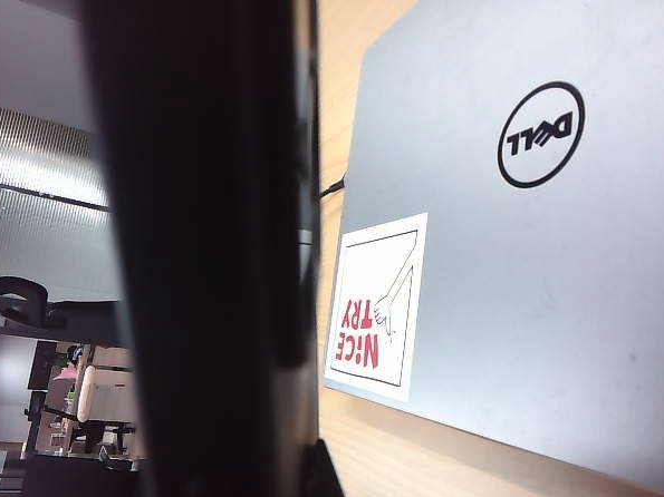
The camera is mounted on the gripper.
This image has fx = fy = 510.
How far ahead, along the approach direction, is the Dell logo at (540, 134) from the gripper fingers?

128 mm.

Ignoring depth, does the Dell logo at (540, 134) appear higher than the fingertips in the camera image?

Yes.

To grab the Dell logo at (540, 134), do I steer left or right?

Right.

